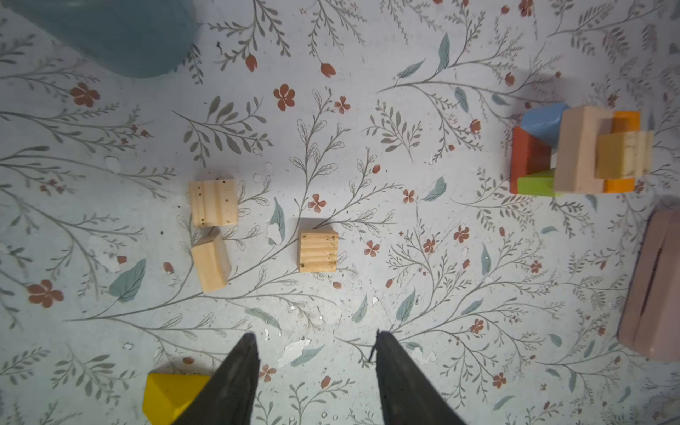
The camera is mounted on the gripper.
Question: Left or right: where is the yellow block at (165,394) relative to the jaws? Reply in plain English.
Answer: Measured against the claw, the yellow block at (165,394) lies left.

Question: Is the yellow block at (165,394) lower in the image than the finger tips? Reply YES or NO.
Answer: YES.

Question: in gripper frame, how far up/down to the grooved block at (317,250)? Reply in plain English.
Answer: For the arm to point straight at the grooved block at (317,250), its up/down shift in the gripper's frame is 2.2 cm down.

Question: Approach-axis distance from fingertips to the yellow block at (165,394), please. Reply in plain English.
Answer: In the pointing direction, the distance still to close between the jaws and the yellow block at (165,394) is 3.6 cm.

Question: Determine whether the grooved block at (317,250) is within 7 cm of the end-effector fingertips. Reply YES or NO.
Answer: NO

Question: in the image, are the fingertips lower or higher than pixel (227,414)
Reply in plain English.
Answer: In the image, the fingertips appear higher than pixel (227,414).

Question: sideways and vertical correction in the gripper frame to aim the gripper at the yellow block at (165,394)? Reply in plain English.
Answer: The sideways and vertical offset from the gripper's axis to the yellow block at (165,394) is 10.8 cm left and 9.7 cm down.

